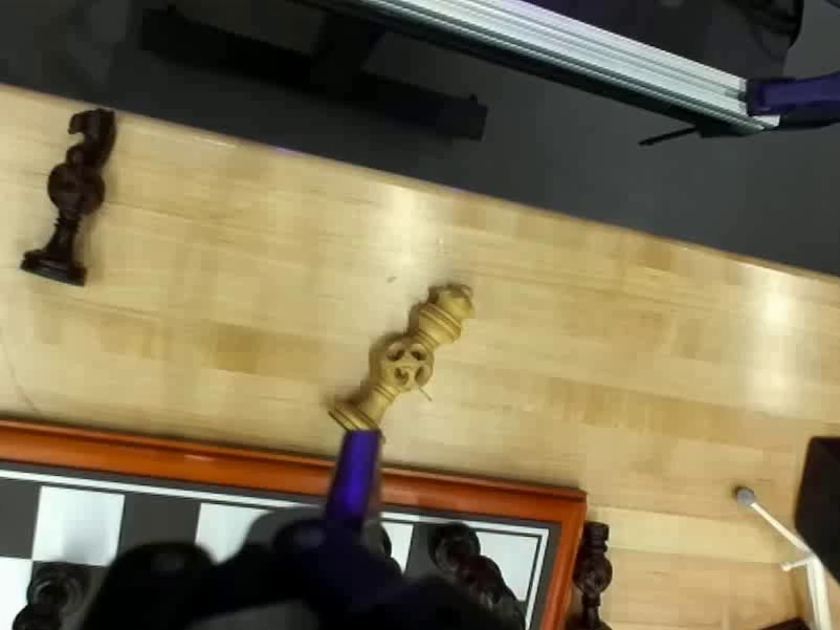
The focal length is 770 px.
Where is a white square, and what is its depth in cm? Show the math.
Position in the image: (78, 527)
Edge pixels: (74, 562), (82, 490)
Apparent size = √((82 − 74)² + (562 − 490)²) = 72 px
Actual size ≈ 3.8 cm
Depth = focal length × actual size / apparent size = 770 × 3.8 / 72 = 40.6 cm
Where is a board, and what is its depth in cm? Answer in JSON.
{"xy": [17, 515], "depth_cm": 38.6}
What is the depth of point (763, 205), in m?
1.342
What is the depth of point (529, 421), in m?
0.467
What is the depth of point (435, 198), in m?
0.432
